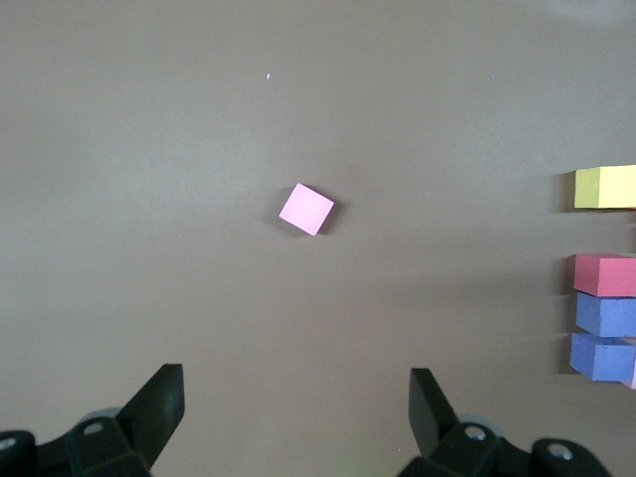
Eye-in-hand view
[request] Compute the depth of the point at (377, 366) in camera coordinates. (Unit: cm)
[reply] about 67.7cm
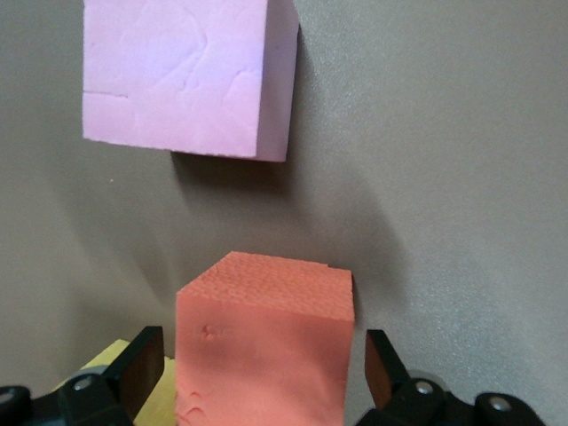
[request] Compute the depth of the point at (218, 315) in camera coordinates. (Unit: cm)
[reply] about 11.3cm
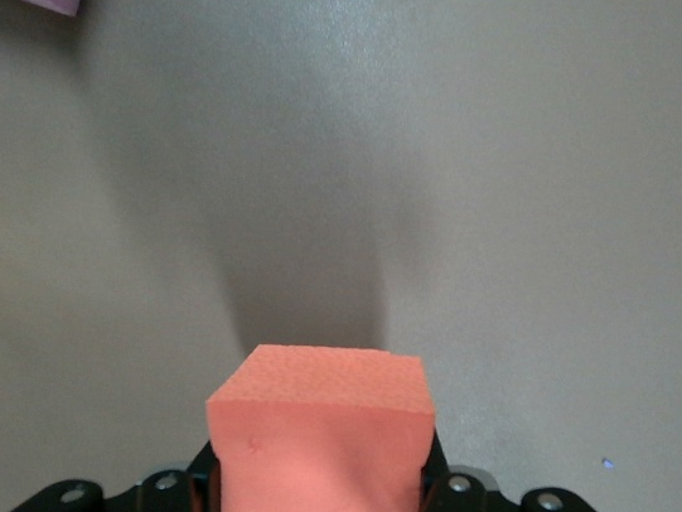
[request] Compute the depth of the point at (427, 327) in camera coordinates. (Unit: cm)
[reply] about 22.8cm
